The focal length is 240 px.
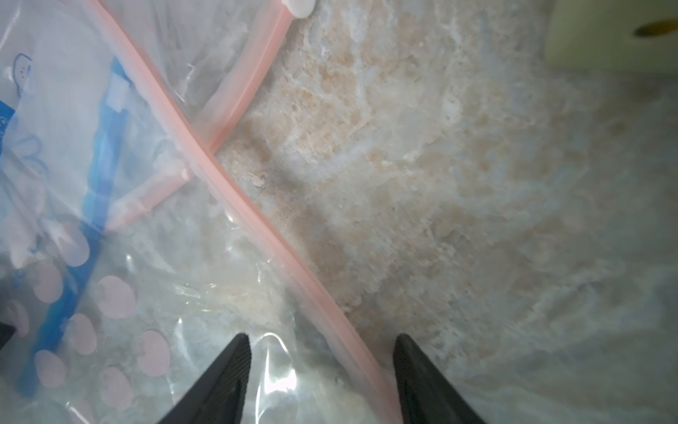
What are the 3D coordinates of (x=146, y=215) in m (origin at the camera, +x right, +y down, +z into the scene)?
(-0.097, 0.002, 0.130)

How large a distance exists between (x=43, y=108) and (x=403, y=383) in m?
0.232

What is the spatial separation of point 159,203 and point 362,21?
0.420 feet

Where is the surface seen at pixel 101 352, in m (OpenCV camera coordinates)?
(-0.137, 0.080, 0.146)

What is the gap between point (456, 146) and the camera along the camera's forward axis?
9.1cm

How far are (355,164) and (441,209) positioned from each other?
0.038 meters

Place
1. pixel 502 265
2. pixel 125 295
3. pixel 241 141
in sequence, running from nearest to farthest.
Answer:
pixel 502 265
pixel 241 141
pixel 125 295

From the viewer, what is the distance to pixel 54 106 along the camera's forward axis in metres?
0.141

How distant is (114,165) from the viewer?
0.435 feet

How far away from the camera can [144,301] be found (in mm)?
135

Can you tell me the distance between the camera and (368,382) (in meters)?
0.098

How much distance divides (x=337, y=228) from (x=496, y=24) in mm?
92

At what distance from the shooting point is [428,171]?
0.094 m

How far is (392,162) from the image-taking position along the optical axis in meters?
0.097

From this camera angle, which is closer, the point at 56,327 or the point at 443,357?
the point at 443,357

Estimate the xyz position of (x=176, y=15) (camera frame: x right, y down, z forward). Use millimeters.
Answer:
(-73, -92, 119)

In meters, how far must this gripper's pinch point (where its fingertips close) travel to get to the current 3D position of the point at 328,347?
0.015

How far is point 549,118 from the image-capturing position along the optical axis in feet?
0.272

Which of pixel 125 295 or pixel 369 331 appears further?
pixel 125 295

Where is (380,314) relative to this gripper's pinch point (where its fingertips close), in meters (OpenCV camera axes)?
(0.024, -0.010, 0.006)

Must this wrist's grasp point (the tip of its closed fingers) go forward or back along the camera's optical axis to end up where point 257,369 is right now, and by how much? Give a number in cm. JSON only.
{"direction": "forward", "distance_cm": 2.3}

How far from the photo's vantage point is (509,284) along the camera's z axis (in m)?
0.088

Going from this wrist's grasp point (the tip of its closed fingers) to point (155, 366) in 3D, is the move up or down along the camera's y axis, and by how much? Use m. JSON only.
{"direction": "down", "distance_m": 0.032}

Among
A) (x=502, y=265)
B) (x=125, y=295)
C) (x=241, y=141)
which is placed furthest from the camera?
(x=125, y=295)

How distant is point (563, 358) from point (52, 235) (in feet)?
0.883

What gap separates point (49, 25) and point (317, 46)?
16.4 cm

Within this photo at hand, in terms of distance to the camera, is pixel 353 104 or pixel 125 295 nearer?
pixel 353 104
